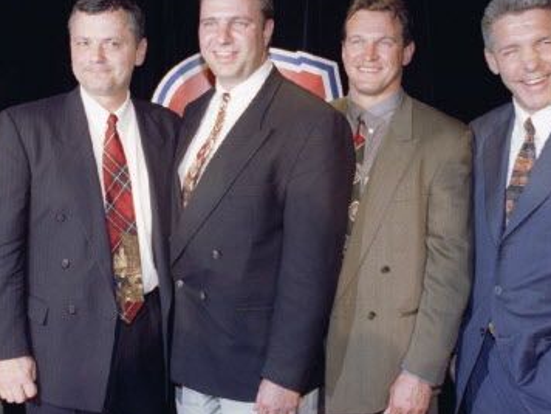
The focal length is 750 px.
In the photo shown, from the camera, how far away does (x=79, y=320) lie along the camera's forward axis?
1.99 meters

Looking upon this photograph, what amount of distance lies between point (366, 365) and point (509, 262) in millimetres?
490

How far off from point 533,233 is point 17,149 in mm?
1410

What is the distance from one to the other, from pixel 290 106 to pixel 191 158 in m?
0.32

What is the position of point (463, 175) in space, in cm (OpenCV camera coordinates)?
(53, -9, 217)

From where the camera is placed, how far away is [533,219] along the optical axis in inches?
82.5

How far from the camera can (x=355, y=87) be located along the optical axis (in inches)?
91.6

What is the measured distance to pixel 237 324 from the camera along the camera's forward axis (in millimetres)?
1968

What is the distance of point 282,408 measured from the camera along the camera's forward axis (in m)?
1.92

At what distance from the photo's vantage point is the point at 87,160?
6.54 feet

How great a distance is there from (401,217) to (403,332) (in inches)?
12.8

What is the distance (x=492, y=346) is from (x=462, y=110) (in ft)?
4.13

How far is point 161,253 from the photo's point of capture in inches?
80.5

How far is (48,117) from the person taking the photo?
202 cm

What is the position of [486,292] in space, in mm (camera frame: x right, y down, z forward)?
(599, 242, 2189)

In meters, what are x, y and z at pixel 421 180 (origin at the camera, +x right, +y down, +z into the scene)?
(0.41, -0.07, 2.15)

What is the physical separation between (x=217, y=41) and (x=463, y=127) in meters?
0.77

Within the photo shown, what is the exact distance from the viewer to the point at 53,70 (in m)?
3.01
